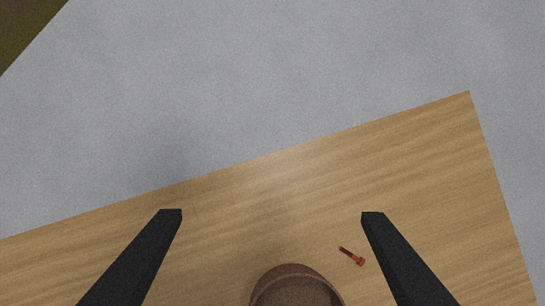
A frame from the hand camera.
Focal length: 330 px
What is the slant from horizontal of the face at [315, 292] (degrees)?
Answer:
0°
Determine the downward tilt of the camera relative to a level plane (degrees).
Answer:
85°
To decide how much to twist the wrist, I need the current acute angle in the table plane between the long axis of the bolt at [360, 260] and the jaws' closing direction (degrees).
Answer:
33°
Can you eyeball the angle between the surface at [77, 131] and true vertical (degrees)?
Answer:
90°
